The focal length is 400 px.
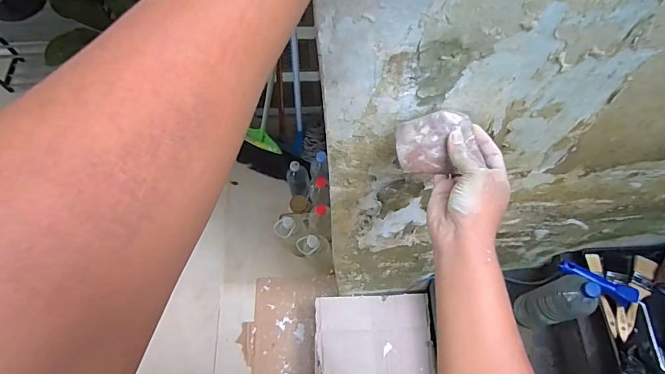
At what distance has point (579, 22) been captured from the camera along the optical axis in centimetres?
34.3

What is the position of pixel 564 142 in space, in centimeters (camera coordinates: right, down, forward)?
(30.4, -5.8, 51.9)

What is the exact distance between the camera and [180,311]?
141.7 cm

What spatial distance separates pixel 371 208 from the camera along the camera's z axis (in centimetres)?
68.6

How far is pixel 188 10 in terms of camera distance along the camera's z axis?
7.01 inches

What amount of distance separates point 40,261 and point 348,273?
94.5 centimetres

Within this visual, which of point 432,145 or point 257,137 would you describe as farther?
point 257,137

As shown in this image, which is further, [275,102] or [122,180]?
[275,102]

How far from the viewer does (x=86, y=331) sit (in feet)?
0.432

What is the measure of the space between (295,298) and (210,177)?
4.374 ft

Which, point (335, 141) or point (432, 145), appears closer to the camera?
point (432, 145)

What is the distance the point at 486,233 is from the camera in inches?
15.06

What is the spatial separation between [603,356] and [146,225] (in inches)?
40.94

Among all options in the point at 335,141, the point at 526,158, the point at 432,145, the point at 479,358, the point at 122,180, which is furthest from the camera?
the point at 526,158

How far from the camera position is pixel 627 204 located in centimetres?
71.8

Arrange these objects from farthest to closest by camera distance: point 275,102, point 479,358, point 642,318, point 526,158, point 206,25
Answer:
point 275,102 > point 642,318 > point 526,158 > point 479,358 > point 206,25

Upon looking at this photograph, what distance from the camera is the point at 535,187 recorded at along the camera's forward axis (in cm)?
63.3

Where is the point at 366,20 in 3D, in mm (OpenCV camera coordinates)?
(29, -138, 335)

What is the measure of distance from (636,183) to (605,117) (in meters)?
0.241

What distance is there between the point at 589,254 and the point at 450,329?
74.7 centimetres

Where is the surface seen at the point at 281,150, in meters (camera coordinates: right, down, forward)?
(-0.195, -0.142, 1.581)

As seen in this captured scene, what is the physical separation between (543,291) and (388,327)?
0.469 metres

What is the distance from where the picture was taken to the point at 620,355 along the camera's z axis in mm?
810
